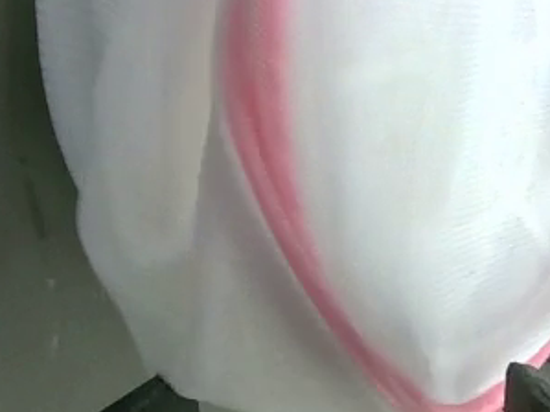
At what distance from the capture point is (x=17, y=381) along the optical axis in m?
0.18

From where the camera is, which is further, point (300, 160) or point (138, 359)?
point (138, 359)

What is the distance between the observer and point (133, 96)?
12.9 centimetres

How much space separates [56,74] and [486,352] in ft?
0.36

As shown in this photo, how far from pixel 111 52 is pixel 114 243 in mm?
34

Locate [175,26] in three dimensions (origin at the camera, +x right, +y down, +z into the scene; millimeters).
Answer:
(-16, -29, 125)

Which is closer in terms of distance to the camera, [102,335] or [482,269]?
[482,269]

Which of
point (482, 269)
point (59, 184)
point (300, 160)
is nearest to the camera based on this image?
point (300, 160)

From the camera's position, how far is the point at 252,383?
5.11 inches

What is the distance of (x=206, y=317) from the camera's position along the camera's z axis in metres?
0.13

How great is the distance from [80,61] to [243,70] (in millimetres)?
40

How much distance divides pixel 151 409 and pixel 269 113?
0.169 feet

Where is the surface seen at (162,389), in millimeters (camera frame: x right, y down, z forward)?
(-20, 33, 128)

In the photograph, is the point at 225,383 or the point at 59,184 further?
the point at 59,184

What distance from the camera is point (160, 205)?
0.419ft

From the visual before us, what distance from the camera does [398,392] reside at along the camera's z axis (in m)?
0.13

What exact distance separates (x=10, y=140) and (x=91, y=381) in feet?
0.22

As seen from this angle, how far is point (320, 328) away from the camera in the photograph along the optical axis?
12.5cm

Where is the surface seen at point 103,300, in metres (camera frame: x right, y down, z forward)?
(-0.045, 0.025, 0.193)

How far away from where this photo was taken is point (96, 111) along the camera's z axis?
0.14 metres

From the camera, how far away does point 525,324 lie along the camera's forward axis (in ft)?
0.58

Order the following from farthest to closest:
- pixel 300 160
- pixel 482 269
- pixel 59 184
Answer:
pixel 59 184
pixel 482 269
pixel 300 160

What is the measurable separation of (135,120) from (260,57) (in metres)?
0.03
